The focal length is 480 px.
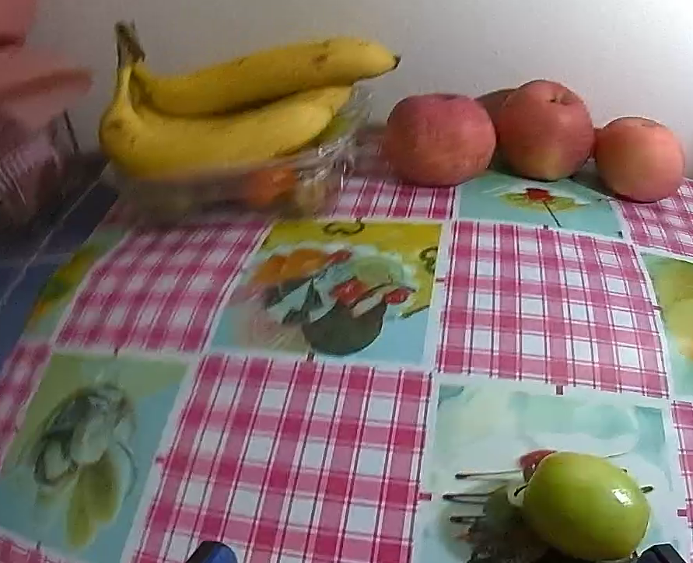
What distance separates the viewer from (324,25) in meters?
0.361

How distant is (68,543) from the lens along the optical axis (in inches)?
7.10

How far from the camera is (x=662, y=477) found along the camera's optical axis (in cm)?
16.7

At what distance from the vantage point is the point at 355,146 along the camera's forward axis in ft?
1.095

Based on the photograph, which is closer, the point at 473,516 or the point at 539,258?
the point at 473,516

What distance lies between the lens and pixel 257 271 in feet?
0.954

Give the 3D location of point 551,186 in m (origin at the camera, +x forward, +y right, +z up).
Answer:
(0.341, 0.152, 0.080)

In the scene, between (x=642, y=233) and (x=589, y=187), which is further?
(x=589, y=187)

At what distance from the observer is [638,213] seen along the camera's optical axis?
313 millimetres

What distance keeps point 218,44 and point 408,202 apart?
23.4 centimetres

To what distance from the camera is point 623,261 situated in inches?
10.56

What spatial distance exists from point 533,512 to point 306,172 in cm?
24.0

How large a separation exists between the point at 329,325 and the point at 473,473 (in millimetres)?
108

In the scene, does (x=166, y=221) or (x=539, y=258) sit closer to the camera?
(x=539, y=258)

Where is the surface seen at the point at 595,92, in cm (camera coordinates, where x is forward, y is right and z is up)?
(34.1, 19.3, 17.1)

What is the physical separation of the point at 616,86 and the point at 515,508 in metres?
0.344

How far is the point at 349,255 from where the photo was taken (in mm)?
291

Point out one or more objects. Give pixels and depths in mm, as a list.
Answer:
- green apple (584, 515): 135 mm
